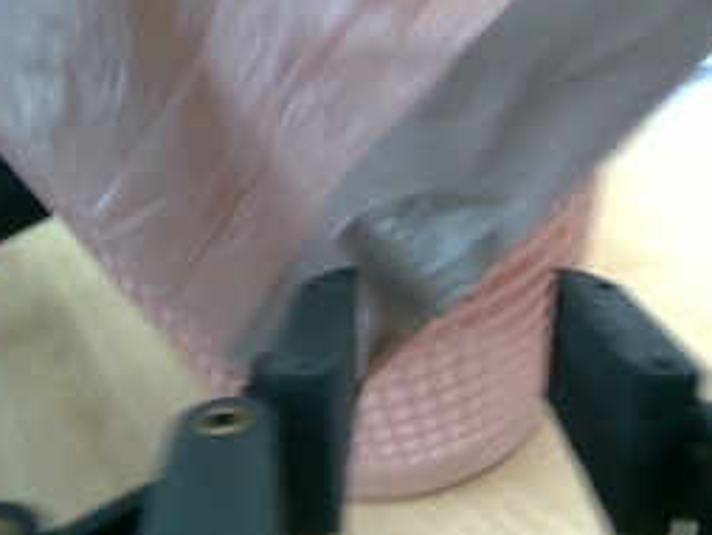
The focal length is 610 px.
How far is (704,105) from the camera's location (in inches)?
19.15

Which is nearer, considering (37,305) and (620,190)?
(620,190)

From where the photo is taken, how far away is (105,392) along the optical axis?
388 mm

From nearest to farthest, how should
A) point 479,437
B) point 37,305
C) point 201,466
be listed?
point 201,466
point 479,437
point 37,305

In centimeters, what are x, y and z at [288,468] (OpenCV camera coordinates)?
(-0.8, 2.5, 7.6)

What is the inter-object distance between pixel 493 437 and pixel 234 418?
0.211 meters

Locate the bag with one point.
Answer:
(271, 116)

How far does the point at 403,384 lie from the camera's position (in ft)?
0.727

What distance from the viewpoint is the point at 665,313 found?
32.5 cm

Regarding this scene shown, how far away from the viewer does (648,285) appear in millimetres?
344

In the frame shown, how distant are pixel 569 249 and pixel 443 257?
12.7cm

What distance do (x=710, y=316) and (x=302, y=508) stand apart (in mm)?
311

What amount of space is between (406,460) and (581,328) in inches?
7.29

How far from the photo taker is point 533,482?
26.9 cm

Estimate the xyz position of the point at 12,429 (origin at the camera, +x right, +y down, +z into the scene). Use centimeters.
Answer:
(-20.9, 9.9, 38.4)

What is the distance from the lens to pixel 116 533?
63mm

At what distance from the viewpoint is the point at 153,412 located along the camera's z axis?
1.195 feet

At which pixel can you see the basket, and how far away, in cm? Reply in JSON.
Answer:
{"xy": [468, 370], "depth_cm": 22.4}

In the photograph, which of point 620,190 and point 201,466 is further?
point 620,190
